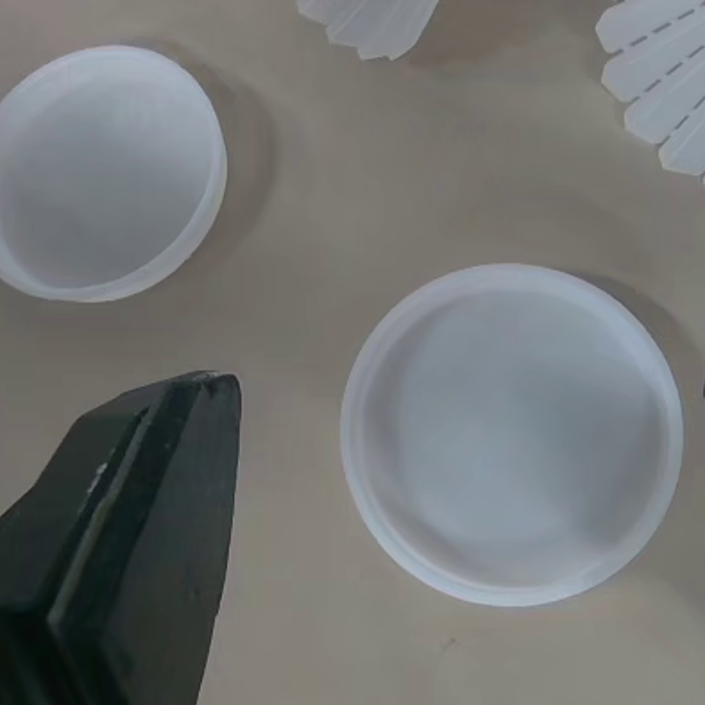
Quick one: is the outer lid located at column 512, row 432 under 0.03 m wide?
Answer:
No.
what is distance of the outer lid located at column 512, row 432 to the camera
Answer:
0.138 m.
